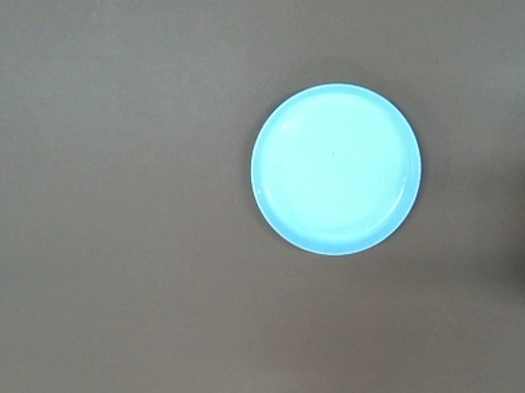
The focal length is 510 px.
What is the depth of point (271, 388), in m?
0.649
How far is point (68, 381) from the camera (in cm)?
65.6
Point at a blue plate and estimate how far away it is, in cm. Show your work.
Location: (337, 156)
Edges: (335, 85), (335, 254)
Span in pixels = 254 - 85 = 169 px
Real span ≈ 18.3 cm
Distance from the camera = focal length × real span / span in pixels = 510 × 18.3 / 169 = 55.2 cm
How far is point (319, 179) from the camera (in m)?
0.573
